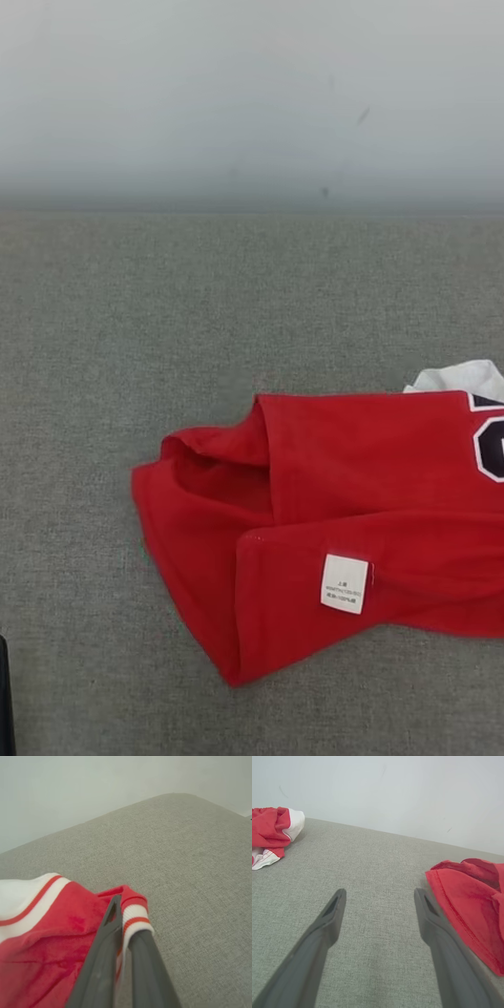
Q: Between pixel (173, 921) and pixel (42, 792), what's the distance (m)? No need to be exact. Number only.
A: 0.46
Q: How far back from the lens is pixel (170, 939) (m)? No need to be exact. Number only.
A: 0.15
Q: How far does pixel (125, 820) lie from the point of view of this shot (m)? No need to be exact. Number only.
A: 0.32
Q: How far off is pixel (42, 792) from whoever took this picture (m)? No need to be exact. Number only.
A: 0.44
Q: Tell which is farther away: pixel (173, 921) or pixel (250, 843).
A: pixel (250, 843)
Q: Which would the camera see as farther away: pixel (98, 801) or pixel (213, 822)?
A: pixel (98, 801)
